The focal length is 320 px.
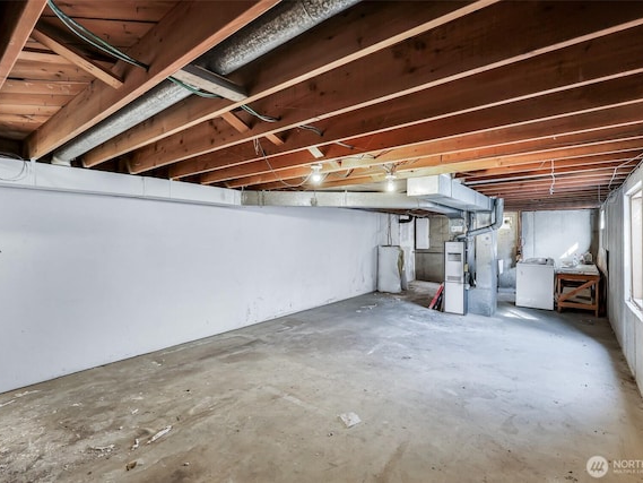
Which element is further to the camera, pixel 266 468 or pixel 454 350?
pixel 454 350

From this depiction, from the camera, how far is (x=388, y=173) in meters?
3.44

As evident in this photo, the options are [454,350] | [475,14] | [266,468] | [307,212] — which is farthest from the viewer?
[307,212]

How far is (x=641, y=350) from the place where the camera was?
9.24 ft

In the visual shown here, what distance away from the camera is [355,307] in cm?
649

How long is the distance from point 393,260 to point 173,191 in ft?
18.0

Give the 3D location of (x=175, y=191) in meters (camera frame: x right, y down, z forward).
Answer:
(-1.78, -0.61, 4.02)

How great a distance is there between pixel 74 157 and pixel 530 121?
360 centimetres

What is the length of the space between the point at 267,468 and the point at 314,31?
2.38 metres

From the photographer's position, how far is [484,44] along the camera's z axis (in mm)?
1294

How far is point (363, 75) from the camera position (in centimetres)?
167

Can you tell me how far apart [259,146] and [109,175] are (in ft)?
6.16

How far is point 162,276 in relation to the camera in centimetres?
412

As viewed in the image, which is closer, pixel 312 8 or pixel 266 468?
pixel 312 8

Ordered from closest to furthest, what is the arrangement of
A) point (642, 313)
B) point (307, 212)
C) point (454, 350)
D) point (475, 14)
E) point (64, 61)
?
point (475, 14) < point (64, 61) < point (642, 313) < point (454, 350) < point (307, 212)

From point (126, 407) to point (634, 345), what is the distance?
4.72 meters

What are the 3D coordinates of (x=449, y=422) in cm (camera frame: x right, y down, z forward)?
(97, 137, 244)

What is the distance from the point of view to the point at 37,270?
3.20 meters

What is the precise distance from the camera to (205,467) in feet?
6.58

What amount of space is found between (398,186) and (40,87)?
3466 mm

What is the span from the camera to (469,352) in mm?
3905

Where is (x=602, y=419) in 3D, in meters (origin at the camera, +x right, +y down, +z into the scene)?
(2.17, 1.37, 2.45)

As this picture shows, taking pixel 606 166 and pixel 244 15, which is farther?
pixel 606 166
